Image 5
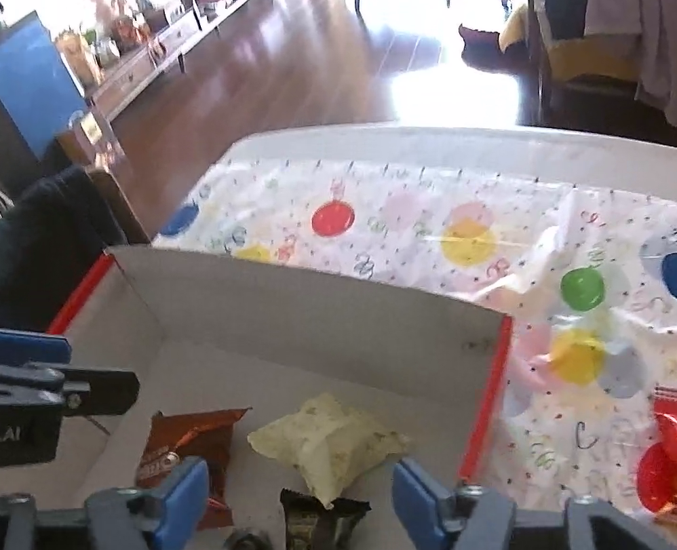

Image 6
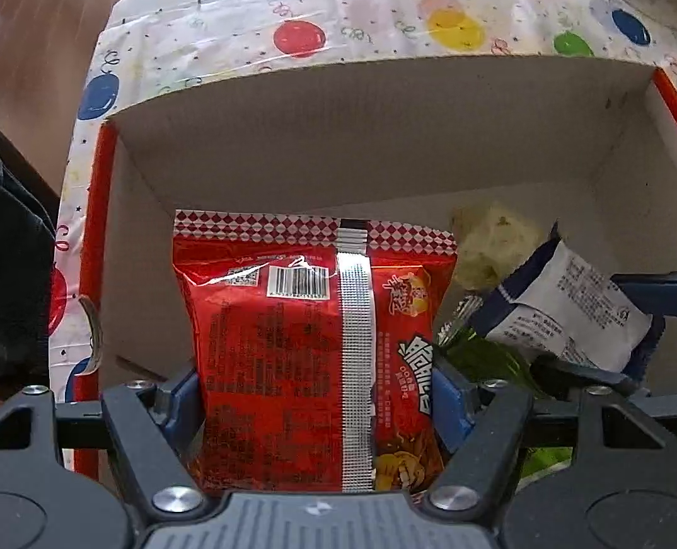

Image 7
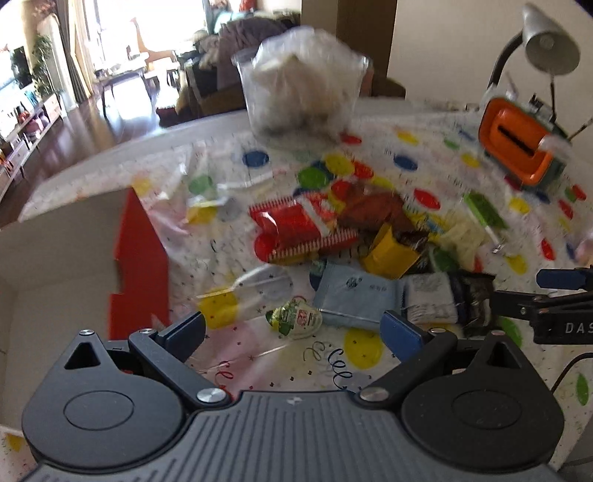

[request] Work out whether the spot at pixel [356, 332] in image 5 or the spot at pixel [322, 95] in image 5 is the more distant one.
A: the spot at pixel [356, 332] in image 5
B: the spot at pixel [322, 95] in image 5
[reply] B
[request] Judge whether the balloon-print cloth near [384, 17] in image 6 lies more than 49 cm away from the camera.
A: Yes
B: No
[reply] B
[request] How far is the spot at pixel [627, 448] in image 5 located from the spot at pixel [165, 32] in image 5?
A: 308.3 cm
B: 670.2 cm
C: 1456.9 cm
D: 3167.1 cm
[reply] A
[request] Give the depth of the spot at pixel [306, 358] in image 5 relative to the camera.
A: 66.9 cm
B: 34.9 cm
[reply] B
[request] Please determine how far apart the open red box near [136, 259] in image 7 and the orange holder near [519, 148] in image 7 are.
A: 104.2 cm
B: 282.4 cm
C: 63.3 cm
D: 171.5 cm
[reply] C
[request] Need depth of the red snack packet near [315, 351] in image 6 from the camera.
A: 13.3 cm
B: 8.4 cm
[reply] A
